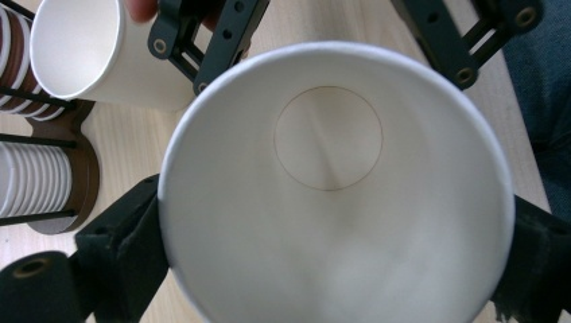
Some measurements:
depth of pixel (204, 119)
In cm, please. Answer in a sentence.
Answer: In this image, the depth of pixel (204, 119) is roughly 6.9 centimeters.
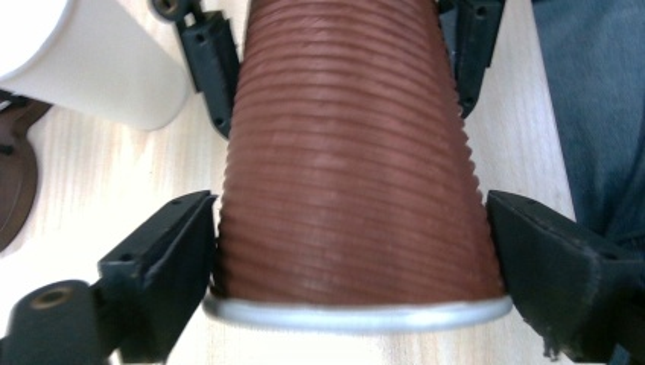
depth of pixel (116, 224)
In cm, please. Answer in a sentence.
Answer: In this image, the depth of pixel (116, 224) is roughly 21.6 centimeters.
